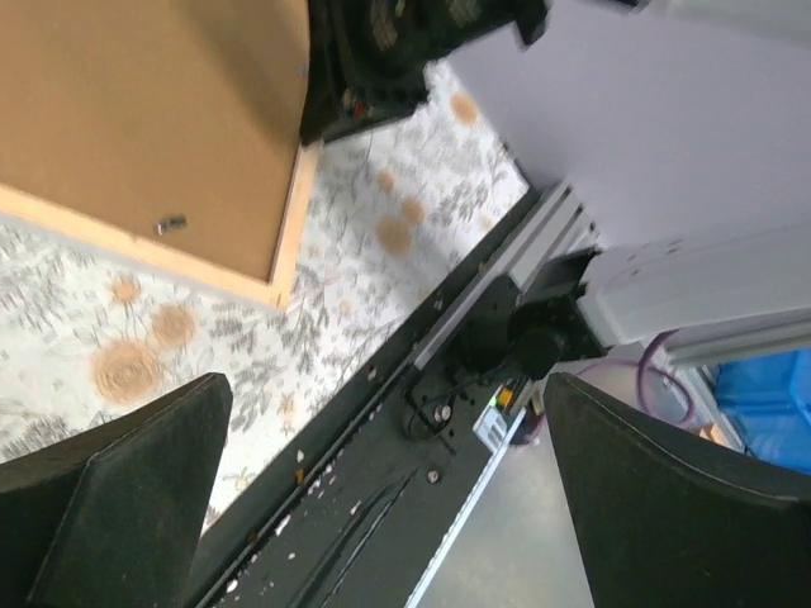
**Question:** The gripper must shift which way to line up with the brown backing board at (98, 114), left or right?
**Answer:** left

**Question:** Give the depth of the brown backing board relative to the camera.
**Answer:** 14.4 in

